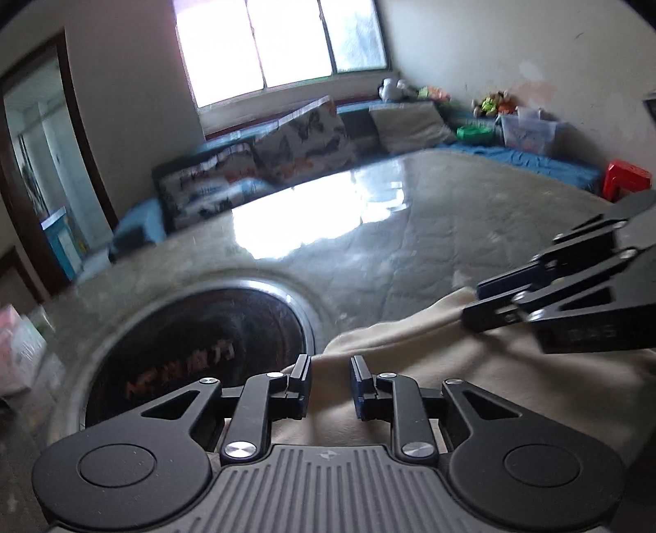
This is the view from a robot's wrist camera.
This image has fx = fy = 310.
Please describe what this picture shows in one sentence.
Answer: A robotic gripper is positioned over a shiny table with a dark round panel and a crumpled cloth, while a second gripper reaches in from the right and a sofa with patterned cushions stands beneath a bright window.
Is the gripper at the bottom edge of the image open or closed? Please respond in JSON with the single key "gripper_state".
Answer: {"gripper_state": "open"}
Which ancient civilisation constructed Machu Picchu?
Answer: The Inca civilisation
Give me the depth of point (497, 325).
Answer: around 0.16 m
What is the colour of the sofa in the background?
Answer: Blue
